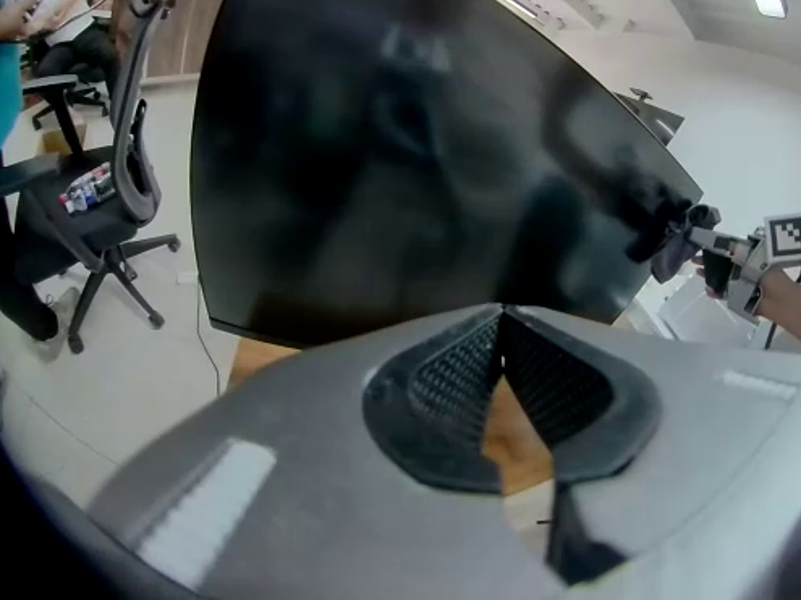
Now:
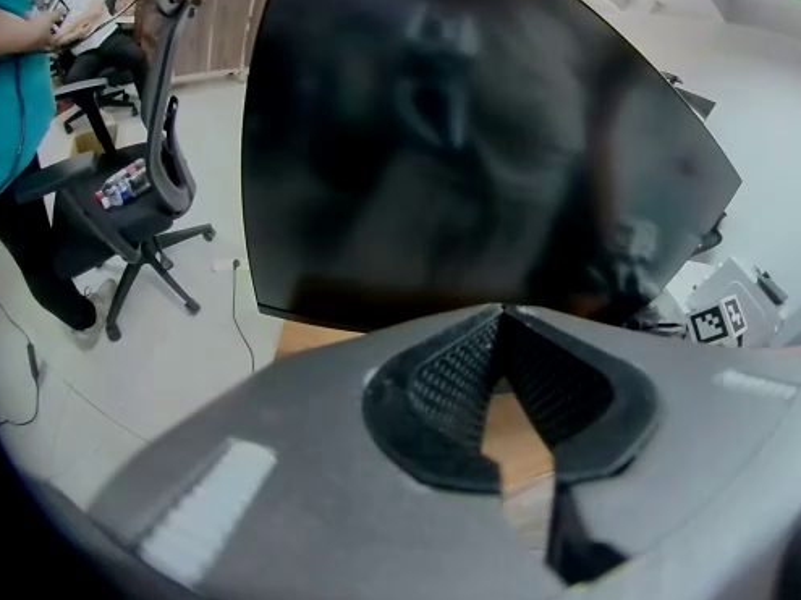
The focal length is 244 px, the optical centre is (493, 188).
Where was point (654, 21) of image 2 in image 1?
[627, 39]
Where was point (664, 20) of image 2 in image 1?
[636, 38]
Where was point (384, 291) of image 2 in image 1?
[351, 309]
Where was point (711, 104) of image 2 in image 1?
[679, 119]
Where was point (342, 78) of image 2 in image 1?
[312, 98]
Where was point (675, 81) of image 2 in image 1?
[645, 98]
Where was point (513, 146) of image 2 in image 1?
[479, 168]
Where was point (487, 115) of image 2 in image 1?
[454, 138]
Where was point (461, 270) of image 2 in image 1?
[429, 288]
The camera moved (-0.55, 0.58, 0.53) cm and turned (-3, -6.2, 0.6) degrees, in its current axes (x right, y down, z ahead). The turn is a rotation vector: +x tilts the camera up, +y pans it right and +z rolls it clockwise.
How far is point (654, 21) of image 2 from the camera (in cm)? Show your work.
In image 1: (627, 39)
Lens distortion: too large to triangulate
Estimated depth ~ 241.2 cm
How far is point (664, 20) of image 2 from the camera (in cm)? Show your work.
In image 1: (636, 38)
Lens distortion: too large to triangulate
Estimated depth ~ 228.7 cm
